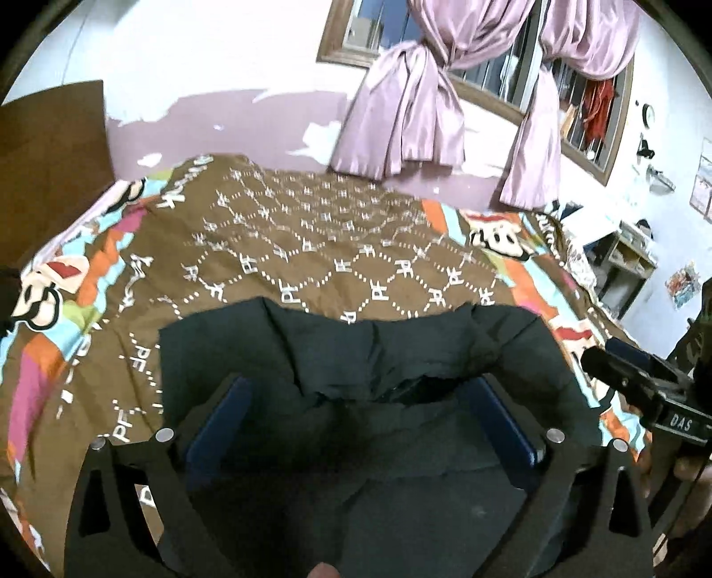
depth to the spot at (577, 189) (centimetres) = 108.6
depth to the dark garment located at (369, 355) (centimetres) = 27.5
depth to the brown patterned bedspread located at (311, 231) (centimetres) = 51.6
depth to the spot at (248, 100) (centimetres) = 71.6
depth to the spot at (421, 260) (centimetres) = 47.6
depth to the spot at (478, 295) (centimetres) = 45.8
